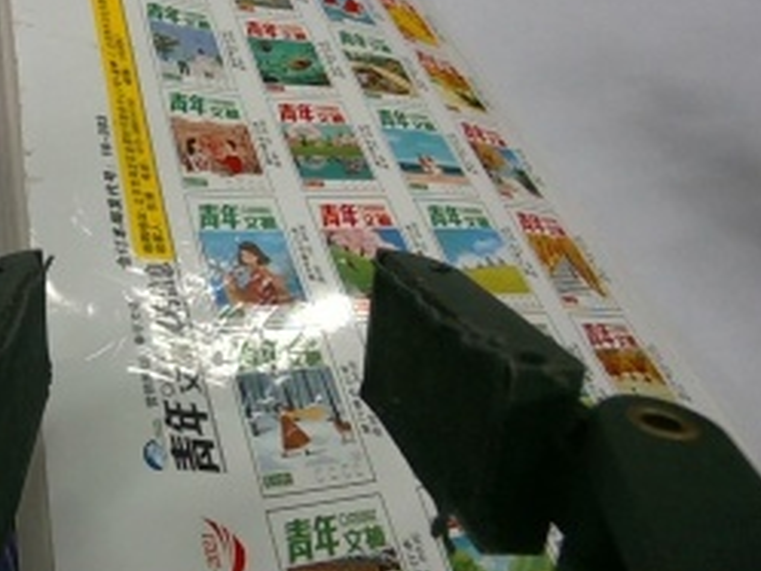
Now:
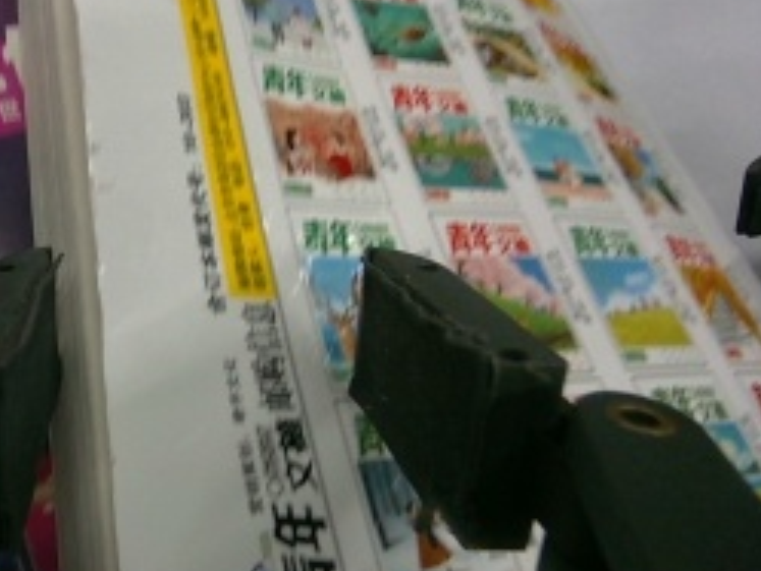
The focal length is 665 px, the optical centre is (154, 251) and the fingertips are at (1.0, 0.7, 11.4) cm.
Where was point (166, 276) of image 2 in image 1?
[83, 240]
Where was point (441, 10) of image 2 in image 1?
[326, 45]
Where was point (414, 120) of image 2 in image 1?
[296, 129]
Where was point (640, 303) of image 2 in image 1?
[486, 262]
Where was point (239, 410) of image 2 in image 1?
[141, 336]
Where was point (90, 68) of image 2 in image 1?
[25, 97]
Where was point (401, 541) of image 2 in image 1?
[269, 430]
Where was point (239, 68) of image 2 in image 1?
[150, 95]
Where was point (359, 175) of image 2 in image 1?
[247, 171]
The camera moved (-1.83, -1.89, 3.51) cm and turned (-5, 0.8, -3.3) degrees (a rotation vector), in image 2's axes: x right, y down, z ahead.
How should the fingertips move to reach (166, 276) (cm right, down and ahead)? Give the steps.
In image 1: (83, 240)
Lens distortion: small
Corrected for the turn = (83, 240) rotated by (5, -0.8, 3.3) degrees = (76, 177)
Disparity in y = 177 − 276 = -99 px
Pixels from centre = 177 − 251 = -74 px
Depth = (focal length × move down − pixels from centre × move ahead) ÷ disparity = (665 × (-1.89) − (-74) × 3.51) ÷ (-99) = (-1256.85 − (-259.74)) ÷ (-99) = -997.11 ÷ (-99) = 10.1 cm
Right of the camera = (x − centre x) × depth ÷ focal length = (166 − 154) × 10.1 ÷ 665 = 0.2 cm
Down from the camera = (y − centre y) × depth ÷ focal length = (276 − 251) × 10.1 ÷ 665 = 0.4 cm
Offset = (right, down, depth) − fingertips = (0.2, 0.4, 10.1) − (1.0, 0.7, 11.4) = (-0.8, -0.3, -1.3) cm
If I closed now, would that point be between the fingertips? yes
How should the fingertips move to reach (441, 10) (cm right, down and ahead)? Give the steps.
In image 1: (326, 45)
Lens distortion: small
Corrected for the turn = (326, 45) rotated by (5, -0.8, 3.3) degrees = (335, -9)
Disparity in x = 335 − 441 = -106 px
Pixels from centre = 335 − 154 = 181 px
Depth = (focal length × move right − pixels from centre × move ahead) ÷ disparity = (665 × (-1.83) − 181 × 3.51) ÷ (-106) = (-1216.95 − 635.31) ÷ (-106) = -1852.26 ÷ (-106) = 17.5 cm
Right of the camera = (x − centre x) × depth ÷ focal length = (441 − 154) × 17.5 ÷ 665 = 7.6 cm
Down from the camera = (y − centre y) × depth ÷ focal length = (10 − 251) × 17.5 ÷ 665 = -6.3 cm
Offset = (right, down, depth) − fingertips = (7.6, -6.3, 17.5) − (1.0, 0.7, 11.4) = (6.6, -7.0, 6.1) cm
If I closed now, would that point be between the fingertips? no
